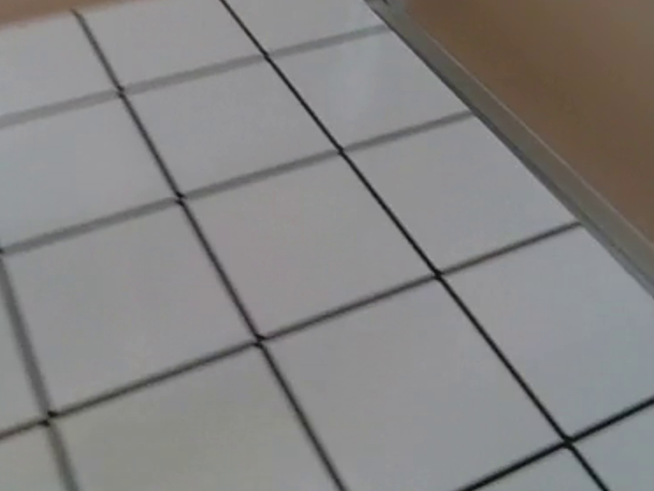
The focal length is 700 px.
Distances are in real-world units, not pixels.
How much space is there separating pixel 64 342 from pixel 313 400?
0.385 feet

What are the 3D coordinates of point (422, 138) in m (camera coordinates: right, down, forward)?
(0.056, -0.063, 0.433)

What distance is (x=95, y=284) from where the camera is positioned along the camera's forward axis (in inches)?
12.97

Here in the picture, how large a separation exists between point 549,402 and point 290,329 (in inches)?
4.76

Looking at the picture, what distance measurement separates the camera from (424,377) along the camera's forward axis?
32.0 cm

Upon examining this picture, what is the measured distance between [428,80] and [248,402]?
0.266 m

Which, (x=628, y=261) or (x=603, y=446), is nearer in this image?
(x=603, y=446)

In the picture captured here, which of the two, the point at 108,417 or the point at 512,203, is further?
the point at 512,203

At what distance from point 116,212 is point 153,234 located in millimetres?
26

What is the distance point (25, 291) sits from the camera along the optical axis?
0.321 meters

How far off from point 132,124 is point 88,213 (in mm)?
76

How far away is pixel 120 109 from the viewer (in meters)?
0.418

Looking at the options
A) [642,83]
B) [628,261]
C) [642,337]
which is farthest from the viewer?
[642,83]

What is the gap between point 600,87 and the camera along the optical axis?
1.438ft

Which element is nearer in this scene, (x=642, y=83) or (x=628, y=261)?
(x=628, y=261)

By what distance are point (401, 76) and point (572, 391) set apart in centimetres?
23.8

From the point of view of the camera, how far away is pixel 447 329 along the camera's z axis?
13.39 inches

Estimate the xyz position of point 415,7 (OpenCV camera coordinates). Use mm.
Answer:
(68, -186, 579)

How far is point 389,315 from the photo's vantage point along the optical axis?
0.341 meters

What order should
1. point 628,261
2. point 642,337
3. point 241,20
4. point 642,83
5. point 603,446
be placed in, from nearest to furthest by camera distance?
point 603,446 → point 642,337 → point 628,261 → point 642,83 → point 241,20

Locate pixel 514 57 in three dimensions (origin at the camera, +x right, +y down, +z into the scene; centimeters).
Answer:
(12.3, -12.4, 49.3)

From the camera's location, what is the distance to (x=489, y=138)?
0.439 meters

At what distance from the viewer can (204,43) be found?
1.552ft
